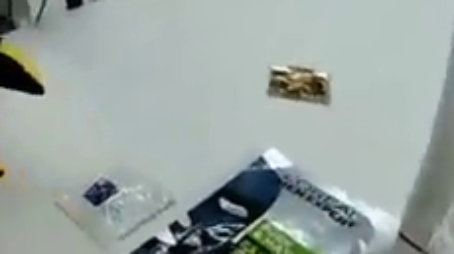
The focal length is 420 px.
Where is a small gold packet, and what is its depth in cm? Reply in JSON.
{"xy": [293, 83], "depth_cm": 42.7}
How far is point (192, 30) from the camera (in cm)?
54.2
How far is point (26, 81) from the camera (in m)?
0.25
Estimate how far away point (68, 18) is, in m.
0.60
